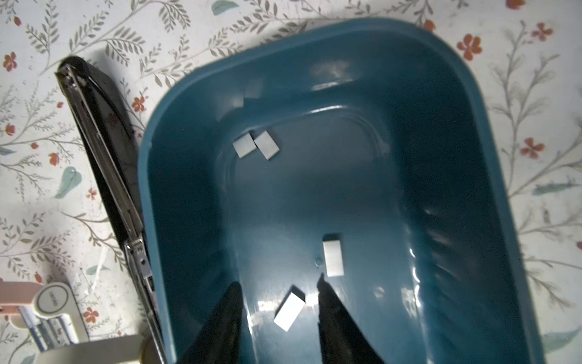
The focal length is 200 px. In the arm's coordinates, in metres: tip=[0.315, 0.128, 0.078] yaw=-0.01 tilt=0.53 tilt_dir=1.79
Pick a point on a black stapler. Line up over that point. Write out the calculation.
Black stapler: at (103, 135)
Spot straight below the gripper: (289, 252)
Gap right in the picture: about -0.135 m
Gap up in the picture: about 0.083 m
Picture right, in the arm's axes = (cos(yaw), sin(yaw)) = (cos(-0.01), sin(-0.01)) = (1.000, -0.010)
Picture up, in the arm's axes = (-sin(yaw), cos(yaw)) = (0.010, 1.000)
Move = gap right * picture right + gap up * picture up = -0.135 * (1.000, -0.010) + 0.083 * (0.010, 1.000) = (-0.134, 0.084) m
Goal = tip + move = (0.315, 0.128) + (-0.134, 0.084) = (0.181, 0.212) m
Distance to move = sqrt((-0.134)^2 + 0.084^2) = 0.158 m
Lined up before moving (within 0.02 m)? 0.158 >= 0.02, so no
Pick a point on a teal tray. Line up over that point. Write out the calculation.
Teal tray: at (148, 195)
Spot straight below the gripper: (289, 252)
Gap right in the picture: about -0.065 m
Gap up in the picture: about 0.042 m
Picture right, in the arm's axes = (cos(yaw), sin(yaw)) = (cos(-0.01), sin(-0.01)) = (1.000, -0.010)
Picture up, in the arm's axes = (-sin(yaw), cos(yaw)) = (0.010, 1.000)
Move = gap right * picture right + gap up * picture up = -0.065 * (1.000, -0.010) + 0.042 * (0.010, 1.000) = (-0.065, 0.043) m
Goal = tip + move = (0.315, 0.128) + (-0.065, 0.043) = (0.250, 0.171) m
Distance to move = sqrt((-0.065)^2 + 0.043^2) = 0.078 m
Lined up before moving (within 0.02 m)? 0.078 >= 0.02, so no
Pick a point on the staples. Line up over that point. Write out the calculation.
Staples: at (290, 312)
Spot straight below the gripper: (289, 252)
Gap right in the picture: about 0.000 m
Gap up in the picture: about -0.042 m
Picture right, in the arm's axes = (cos(yaw), sin(yaw)) = (cos(-0.01), sin(-0.01)) = (1.000, -0.010)
Picture up, in the arm's axes = (-sin(yaw), cos(yaw)) = (0.010, 1.000)
Move = gap right * picture right + gap up * picture up = 0.000 * (1.000, -0.010) + (-0.042) * (0.010, 1.000) = (0.000, -0.042) m
Goal = tip + move = (0.315, 0.128) + (0.000, -0.042) = (0.315, 0.086) m
Distance to move = sqrt(0.000^2 + (-0.042)^2) = 0.042 m
Lined up before moving (within 0.02 m)? 0.042 >= 0.02, so no
